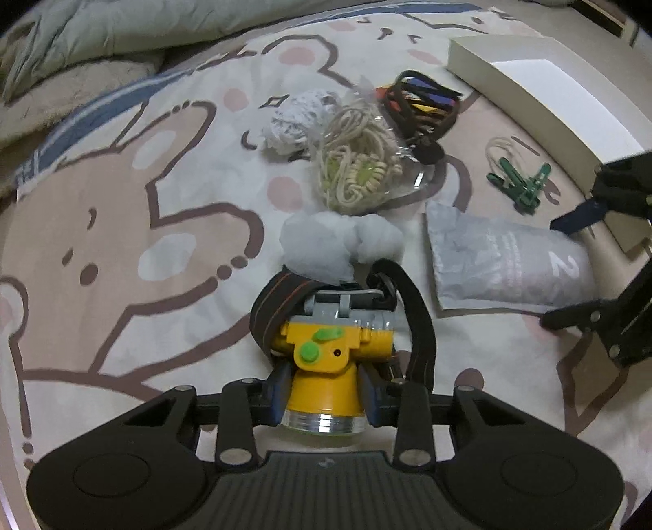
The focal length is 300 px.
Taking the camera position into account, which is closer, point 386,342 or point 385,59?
point 386,342

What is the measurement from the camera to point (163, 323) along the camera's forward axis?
0.693 feet

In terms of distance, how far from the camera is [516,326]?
178mm

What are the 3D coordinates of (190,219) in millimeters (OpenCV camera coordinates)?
(-121, -70, 247)

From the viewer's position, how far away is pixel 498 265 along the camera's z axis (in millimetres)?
177

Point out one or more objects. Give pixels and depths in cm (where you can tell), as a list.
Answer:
- soft white wad (338, 245): 18.0 cm
- white box (526, 86)
- bed (122, 228): 25.3 cm
- crumpled paper ball (298, 118): 23.5 cm

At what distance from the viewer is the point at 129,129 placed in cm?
30.2

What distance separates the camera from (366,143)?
7.29 inches

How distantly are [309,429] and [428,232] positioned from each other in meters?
0.146

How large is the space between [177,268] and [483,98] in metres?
0.382

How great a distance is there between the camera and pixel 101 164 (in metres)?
0.287

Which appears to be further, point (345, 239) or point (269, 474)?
point (345, 239)

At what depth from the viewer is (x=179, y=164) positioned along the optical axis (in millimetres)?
277

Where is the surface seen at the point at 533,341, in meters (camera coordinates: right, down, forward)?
(0.143, 0.030, 0.173)

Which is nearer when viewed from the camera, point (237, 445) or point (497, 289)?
point (237, 445)

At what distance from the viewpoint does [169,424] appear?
0.234 feet

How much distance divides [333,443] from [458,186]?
220mm

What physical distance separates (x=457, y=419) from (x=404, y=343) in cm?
10.7
